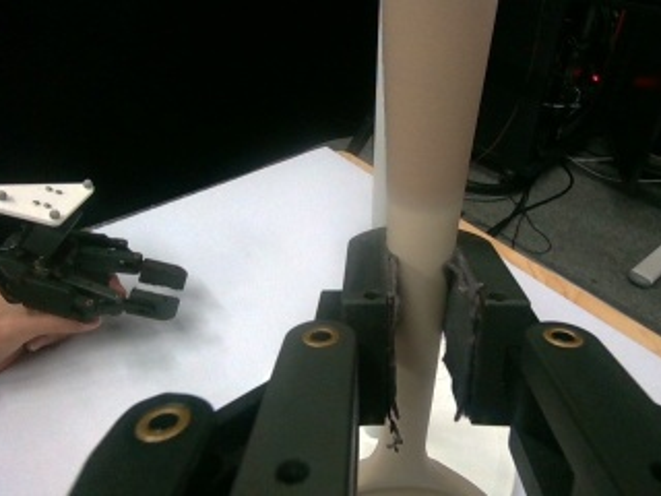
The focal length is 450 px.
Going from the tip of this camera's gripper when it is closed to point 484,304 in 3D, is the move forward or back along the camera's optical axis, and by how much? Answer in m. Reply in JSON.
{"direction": "back", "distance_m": 0.038}

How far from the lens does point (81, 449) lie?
362mm

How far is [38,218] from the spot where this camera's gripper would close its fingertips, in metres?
0.33

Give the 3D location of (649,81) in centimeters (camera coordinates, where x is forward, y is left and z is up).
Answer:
(140.7, -107.1, 56.0)

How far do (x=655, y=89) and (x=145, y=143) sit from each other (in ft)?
5.01

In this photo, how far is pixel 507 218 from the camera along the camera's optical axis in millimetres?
1545

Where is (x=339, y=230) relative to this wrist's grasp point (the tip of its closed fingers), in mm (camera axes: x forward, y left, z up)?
(443, 6, 28)

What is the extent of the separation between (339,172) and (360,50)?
2.881 ft

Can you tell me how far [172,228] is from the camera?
57.4cm

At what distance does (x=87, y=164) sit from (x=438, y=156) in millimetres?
1087

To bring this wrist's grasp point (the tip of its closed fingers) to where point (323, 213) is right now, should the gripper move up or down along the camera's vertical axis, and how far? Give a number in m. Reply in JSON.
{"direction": "up", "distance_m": 0.050}

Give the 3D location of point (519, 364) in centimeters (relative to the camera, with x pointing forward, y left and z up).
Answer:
(7.4, -3.2, -2.0)

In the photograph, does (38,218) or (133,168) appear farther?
(133,168)

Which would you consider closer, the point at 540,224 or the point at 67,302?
the point at 67,302

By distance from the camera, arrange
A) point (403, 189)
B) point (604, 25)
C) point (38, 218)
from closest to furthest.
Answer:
point (403, 189), point (38, 218), point (604, 25)

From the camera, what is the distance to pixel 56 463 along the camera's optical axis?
1.166 ft

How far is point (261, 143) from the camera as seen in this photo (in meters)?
1.29

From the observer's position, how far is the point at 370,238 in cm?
10.0

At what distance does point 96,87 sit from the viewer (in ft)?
3.11

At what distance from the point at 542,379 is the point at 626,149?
1.88 metres

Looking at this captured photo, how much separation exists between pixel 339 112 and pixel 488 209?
635 millimetres

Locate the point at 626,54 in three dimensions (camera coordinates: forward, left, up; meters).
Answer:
(1.602, -1.128, 0.737)

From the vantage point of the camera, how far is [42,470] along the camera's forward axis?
35.3cm

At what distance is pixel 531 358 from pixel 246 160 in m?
1.27

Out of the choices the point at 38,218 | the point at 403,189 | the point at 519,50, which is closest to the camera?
the point at 403,189

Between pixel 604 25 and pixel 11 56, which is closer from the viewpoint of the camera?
pixel 11 56

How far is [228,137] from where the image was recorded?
1.21 metres
